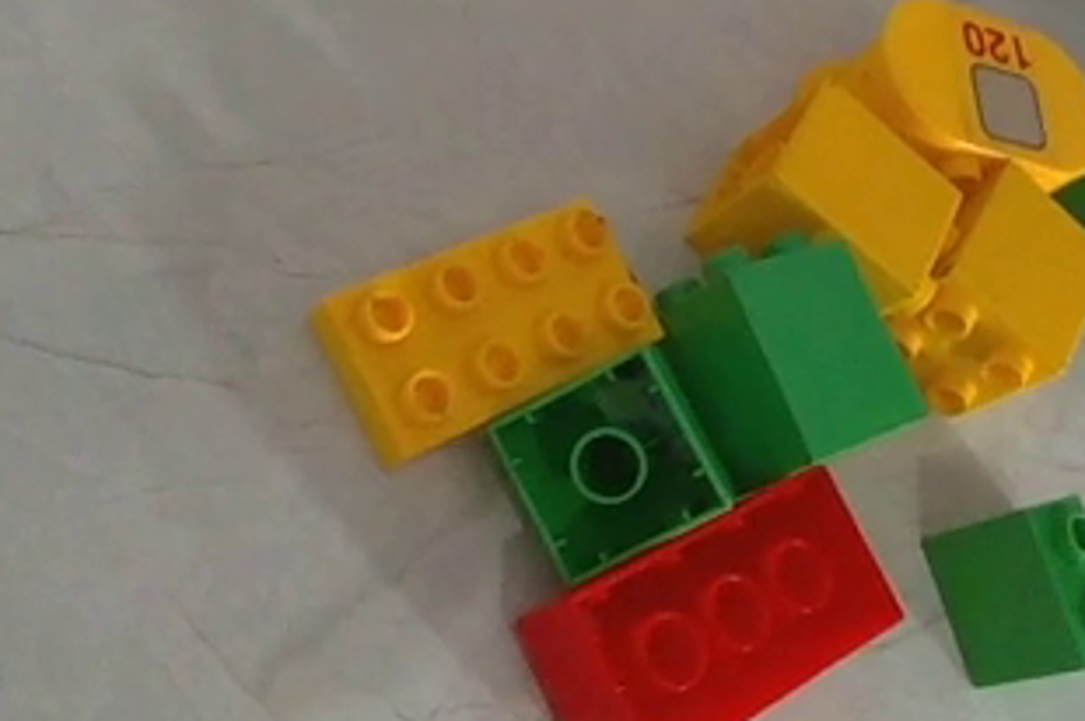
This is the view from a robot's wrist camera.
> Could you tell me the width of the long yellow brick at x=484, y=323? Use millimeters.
around 31 millimeters
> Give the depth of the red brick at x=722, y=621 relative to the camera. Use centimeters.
around 23.4 centimeters
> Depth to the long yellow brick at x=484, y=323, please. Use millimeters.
around 248 millimeters
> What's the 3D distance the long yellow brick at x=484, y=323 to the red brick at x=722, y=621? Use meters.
around 0.066 meters
